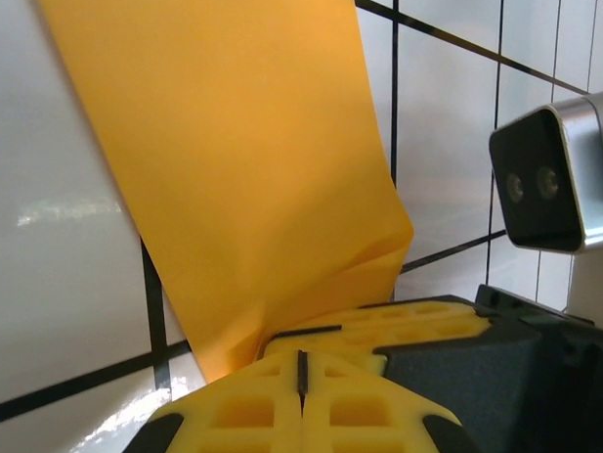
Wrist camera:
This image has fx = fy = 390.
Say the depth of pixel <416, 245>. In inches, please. ~6.8 inches
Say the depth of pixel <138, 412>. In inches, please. ~3.7 inches
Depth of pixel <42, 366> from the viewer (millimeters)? ~78 millimeters
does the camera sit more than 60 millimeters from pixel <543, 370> yes
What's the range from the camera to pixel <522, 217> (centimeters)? ~12.6 centimeters
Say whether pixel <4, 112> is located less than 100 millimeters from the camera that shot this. yes
